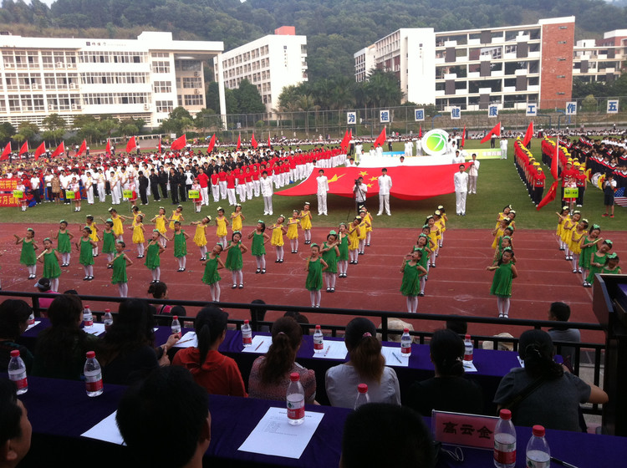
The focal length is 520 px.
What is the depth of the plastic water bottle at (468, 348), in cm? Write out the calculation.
Edges: (468, 334), (468, 362)
Physical span ≈ 25.2 cm
Span in pixels = 362 - 334 = 28 px
Distance = focal length × physical span / span in pixels = 520 × 25.2 / 28 = 468.0 cm
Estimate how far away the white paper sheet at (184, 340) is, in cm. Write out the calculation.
Edges: (173, 346), (197, 346)
Physical span ≈ 23.8 cm
Span in pixels = 197 - 173 = 24 px
Distance = focal length × physical span / span in pixels = 520 × 23.8 / 24 = 515.7 cm
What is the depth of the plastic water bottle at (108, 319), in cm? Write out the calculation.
Edges: (106, 308), (109, 327)
Physical span ≈ 21.7 cm
Span in pixels = √((109 - 106)² + (327 - 308)²) = 19 px
Distance = focal length × physical span / span in pixels = 520 × 21.7 / 19 = 593.9 cm
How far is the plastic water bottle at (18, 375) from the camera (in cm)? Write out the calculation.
Edges: (14, 350), (20, 394)
Physical span ≈ 30.6 cm
Span in pixels = √((20 - 14)² + (394 - 350)²) = 44 px
Distance = focal length × physical span / span in pixels = 520 × 30.6 / 44 = 361.6 cm
